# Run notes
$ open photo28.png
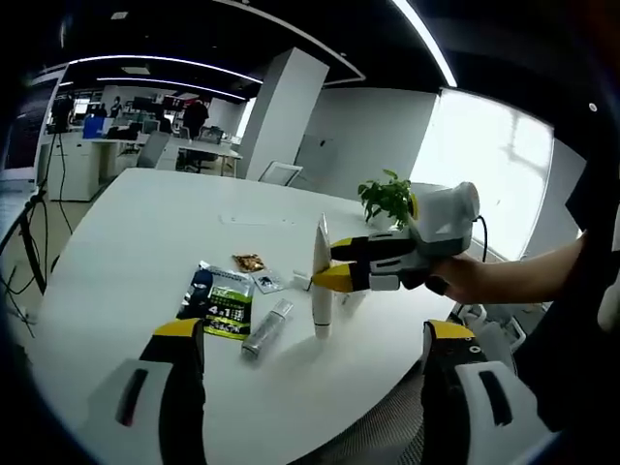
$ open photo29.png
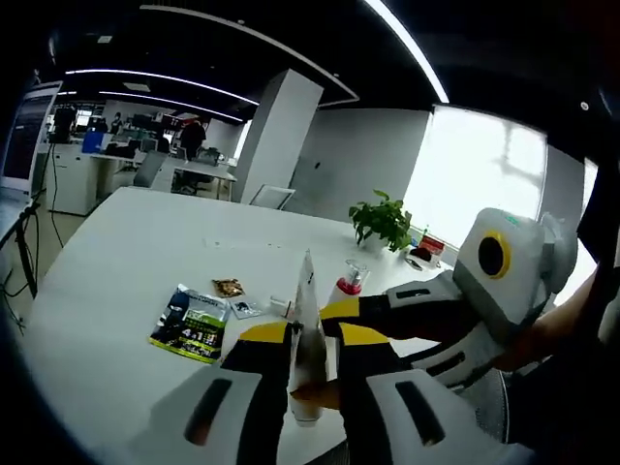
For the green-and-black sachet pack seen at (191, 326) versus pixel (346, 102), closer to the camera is the green-and-black sachet pack seen at (191, 326).
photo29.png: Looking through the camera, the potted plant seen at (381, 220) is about 1052 millimetres away.
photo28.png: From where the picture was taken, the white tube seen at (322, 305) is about 253 millimetres away.
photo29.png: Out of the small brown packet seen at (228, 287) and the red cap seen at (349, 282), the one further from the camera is the small brown packet.
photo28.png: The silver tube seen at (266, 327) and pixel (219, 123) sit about 6878 millimetres from each other.
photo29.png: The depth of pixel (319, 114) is 3858 millimetres.
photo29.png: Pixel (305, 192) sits 3868 millimetres from the camera.
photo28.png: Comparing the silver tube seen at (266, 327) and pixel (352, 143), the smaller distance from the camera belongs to the silver tube seen at (266, 327).
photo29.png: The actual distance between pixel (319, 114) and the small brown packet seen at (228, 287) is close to 4332 millimetres.
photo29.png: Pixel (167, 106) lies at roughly 4072 millimetres from the camera.
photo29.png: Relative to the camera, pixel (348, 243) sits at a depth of 1139 millimetres.
